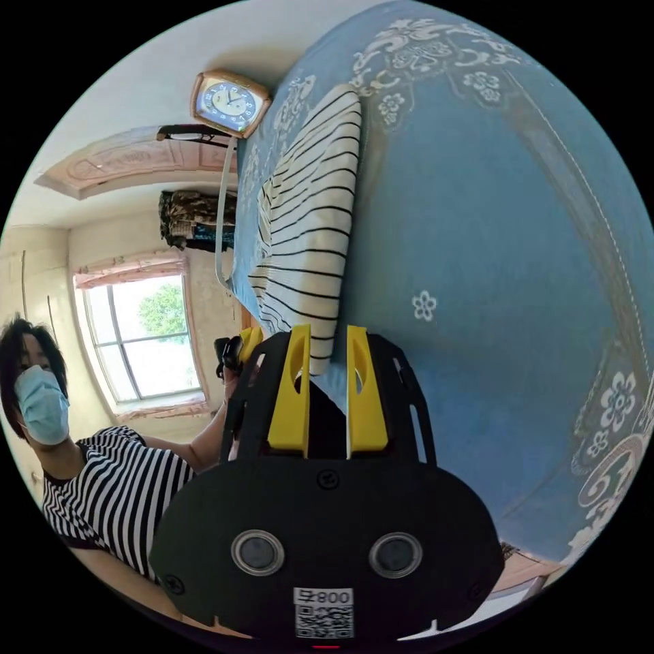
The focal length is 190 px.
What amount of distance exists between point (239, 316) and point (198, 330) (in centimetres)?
86.1

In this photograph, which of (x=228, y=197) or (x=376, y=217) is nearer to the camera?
(x=376, y=217)

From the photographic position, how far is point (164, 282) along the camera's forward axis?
2526 mm

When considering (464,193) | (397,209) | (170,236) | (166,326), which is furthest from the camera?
(166,326)

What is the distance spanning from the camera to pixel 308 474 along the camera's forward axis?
4.5cm

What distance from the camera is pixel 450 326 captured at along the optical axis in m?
0.135

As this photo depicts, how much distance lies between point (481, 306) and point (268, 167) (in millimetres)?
693

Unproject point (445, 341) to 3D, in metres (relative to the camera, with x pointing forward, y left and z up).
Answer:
(0.140, -0.096, -0.008)

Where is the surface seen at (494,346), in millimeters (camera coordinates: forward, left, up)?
(106, -118, -10)

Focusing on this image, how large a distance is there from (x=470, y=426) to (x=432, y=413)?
3.8 cm

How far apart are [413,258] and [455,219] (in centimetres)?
5.2

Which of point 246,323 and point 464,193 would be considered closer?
point 464,193

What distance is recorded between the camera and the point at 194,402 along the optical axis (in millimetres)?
3420

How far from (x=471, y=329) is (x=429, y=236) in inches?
3.31

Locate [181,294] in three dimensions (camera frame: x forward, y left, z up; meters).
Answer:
(2.797, 2.667, 0.670)

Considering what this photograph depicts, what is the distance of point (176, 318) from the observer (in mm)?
2923

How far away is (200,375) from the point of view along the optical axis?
3.459 m

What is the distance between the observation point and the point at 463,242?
0.115 m

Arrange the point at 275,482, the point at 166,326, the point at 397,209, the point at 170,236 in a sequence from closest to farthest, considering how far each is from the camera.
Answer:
the point at 275,482 < the point at 397,209 < the point at 170,236 < the point at 166,326

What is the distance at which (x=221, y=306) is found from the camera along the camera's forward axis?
10.609 feet

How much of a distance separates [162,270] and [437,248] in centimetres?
367.1

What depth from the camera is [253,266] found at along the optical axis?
642mm

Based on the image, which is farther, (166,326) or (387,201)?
(166,326)
